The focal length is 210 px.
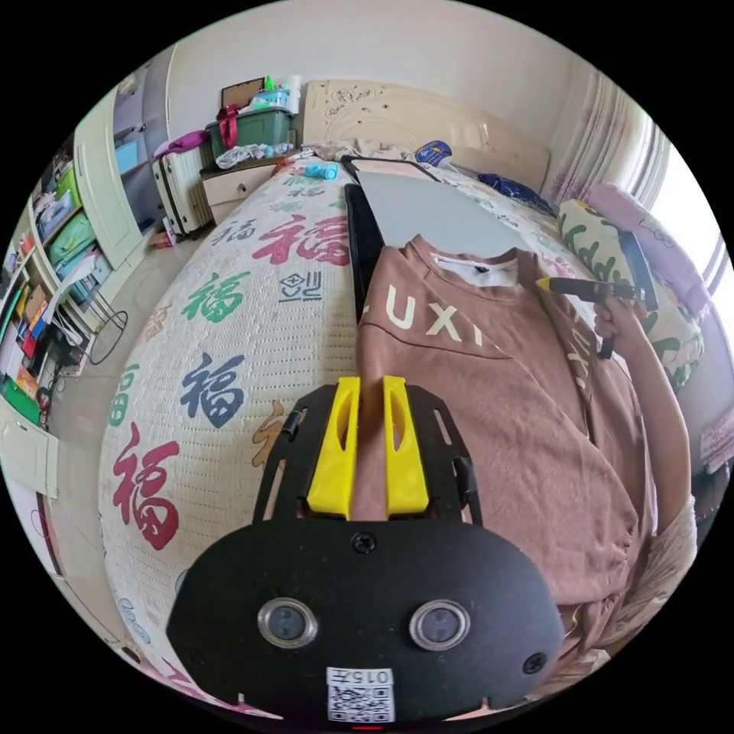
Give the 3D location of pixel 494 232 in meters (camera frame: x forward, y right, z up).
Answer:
(0.495, 0.375, 0.424)

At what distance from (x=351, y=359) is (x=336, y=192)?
2.172ft

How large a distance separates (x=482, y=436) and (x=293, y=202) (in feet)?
2.352

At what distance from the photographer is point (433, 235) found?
0.399 metres

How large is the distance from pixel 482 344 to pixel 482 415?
0.282 feet

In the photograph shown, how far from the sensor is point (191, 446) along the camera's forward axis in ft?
0.565

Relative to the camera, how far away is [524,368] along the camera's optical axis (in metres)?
0.238

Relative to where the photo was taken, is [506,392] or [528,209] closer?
[506,392]

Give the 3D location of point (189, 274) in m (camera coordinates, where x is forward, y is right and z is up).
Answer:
(0.311, -0.359, 0.199)

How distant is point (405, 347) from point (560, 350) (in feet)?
0.873

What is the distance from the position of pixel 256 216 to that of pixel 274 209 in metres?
0.055

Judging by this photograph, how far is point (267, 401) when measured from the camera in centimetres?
20.5

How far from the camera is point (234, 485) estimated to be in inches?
6.37

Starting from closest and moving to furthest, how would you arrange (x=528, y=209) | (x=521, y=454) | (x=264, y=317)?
(x=521, y=454), (x=264, y=317), (x=528, y=209)

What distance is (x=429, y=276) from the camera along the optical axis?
285 millimetres

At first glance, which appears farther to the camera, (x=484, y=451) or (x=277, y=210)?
(x=277, y=210)

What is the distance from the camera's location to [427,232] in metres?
0.403

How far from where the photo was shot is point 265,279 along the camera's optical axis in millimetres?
302

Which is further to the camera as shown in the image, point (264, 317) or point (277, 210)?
point (277, 210)

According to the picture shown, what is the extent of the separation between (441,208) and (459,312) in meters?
0.535

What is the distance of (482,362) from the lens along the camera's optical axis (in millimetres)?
227

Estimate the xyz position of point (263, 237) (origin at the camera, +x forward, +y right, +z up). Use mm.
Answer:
(376, -229, 294)

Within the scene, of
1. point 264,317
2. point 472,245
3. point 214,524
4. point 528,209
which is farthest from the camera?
point 528,209
